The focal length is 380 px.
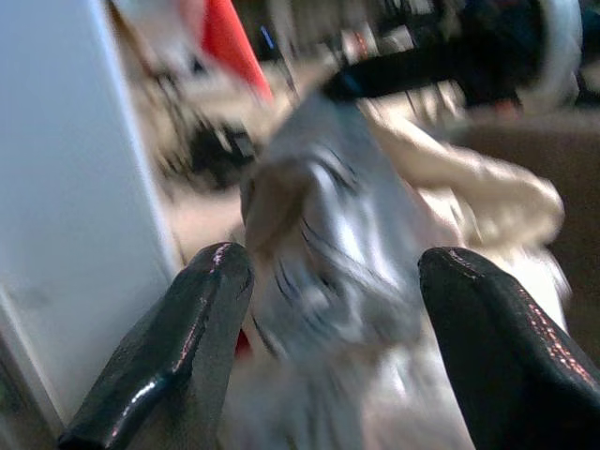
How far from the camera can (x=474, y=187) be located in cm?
29.7

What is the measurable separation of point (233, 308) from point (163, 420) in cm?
2.9

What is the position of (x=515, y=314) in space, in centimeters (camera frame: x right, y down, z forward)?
(3.7, 1.6, 6.6)

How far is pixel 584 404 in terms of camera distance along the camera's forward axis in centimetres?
5.4

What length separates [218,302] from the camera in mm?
75

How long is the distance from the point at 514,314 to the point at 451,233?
0.182m

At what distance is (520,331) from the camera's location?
6.3cm

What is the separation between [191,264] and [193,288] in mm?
13

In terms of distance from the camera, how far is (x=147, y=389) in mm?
56

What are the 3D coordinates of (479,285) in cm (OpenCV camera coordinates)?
(3.4, 1.2, 7.4)

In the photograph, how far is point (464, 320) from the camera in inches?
3.06

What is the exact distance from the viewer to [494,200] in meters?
0.307

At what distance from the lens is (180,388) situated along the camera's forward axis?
0.059m

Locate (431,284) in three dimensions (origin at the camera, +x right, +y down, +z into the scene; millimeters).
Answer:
(32, 15, 96)

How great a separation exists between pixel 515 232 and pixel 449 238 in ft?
0.394

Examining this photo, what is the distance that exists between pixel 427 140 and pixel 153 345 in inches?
9.46

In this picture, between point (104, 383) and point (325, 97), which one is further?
point (325, 97)

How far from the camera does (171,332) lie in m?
0.063
